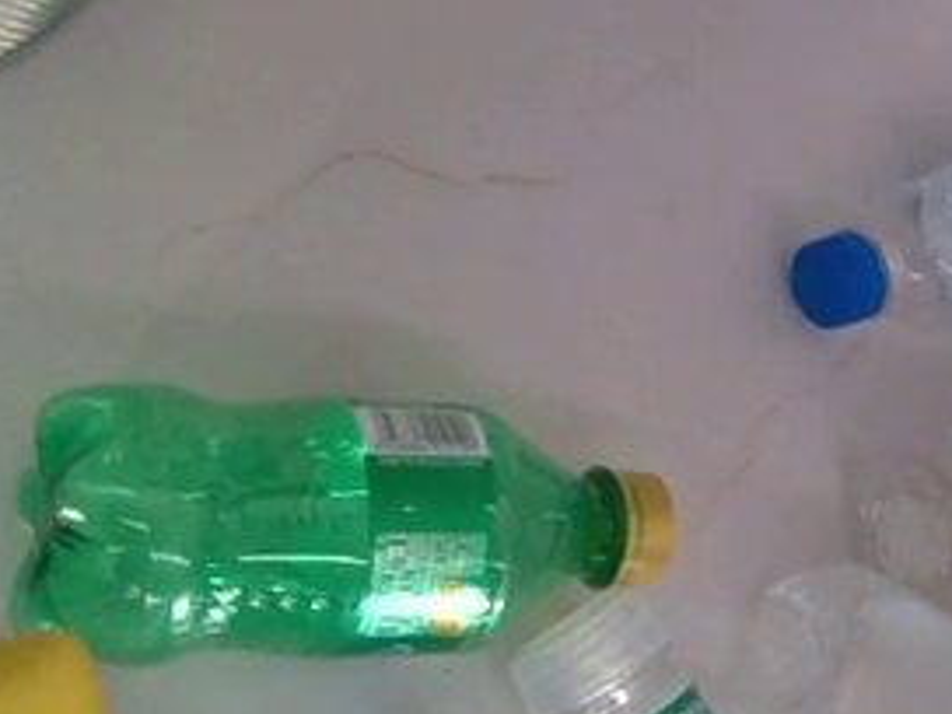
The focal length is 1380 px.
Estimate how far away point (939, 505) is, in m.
0.421
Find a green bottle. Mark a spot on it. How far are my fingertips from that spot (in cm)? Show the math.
Where the fingertips would meet: pixel (658, 702), depth ≈ 9.4 cm
Green bottle: pixel (327, 523), depth ≈ 30.2 cm
Forward = object depth - fingertip depth = 30.2 - 9.4 = 20.8 cm
Right of the fingertips ≈ -6.9 cm
Down from the fingertips ≈ 3.8 cm
Total distance = sqrt(forward^2 + right^2 + down^2) = sqrt(20.8^2 + (-6.9)^2 + 3.8^2) = 22.2 cm
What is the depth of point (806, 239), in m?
0.481
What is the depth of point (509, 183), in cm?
42.7
